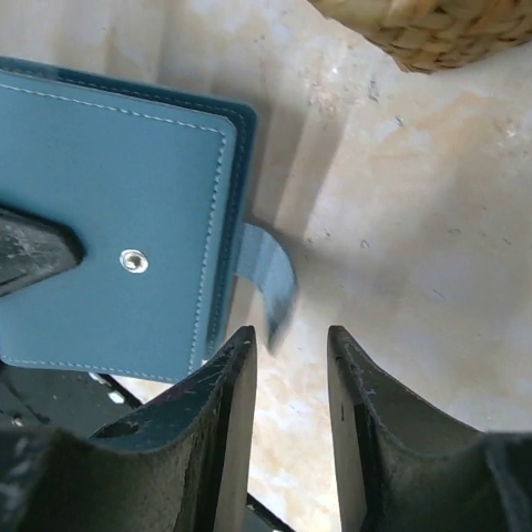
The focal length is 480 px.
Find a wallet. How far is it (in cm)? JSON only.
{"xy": [113, 155], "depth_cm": 13.6}
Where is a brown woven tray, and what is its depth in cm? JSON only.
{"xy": [437, 33], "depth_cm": 8.6}
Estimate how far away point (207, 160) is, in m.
0.136
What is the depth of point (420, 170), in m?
0.139
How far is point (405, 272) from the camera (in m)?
0.150
